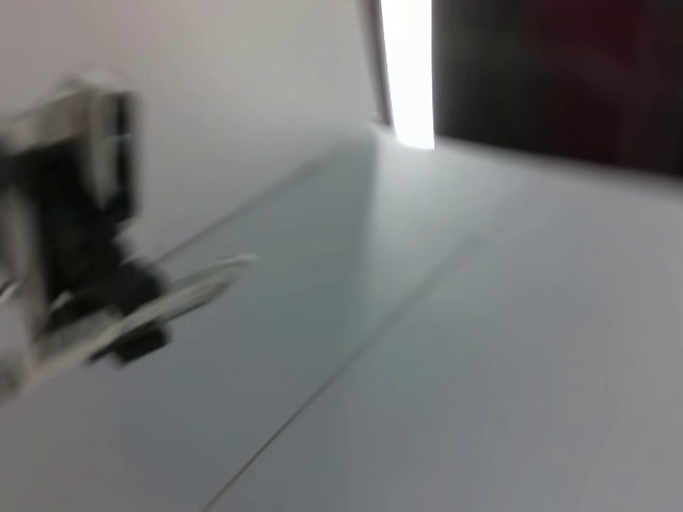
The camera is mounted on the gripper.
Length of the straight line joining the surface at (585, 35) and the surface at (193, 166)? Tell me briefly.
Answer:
Just about 4.2 ft.
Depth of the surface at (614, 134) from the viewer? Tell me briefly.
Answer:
I'd estimate 6.3 ft.
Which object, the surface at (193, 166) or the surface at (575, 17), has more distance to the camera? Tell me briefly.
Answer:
Farther: the surface at (575, 17)
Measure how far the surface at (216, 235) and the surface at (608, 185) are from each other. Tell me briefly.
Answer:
Roughly 2.1 ft in a straight line.
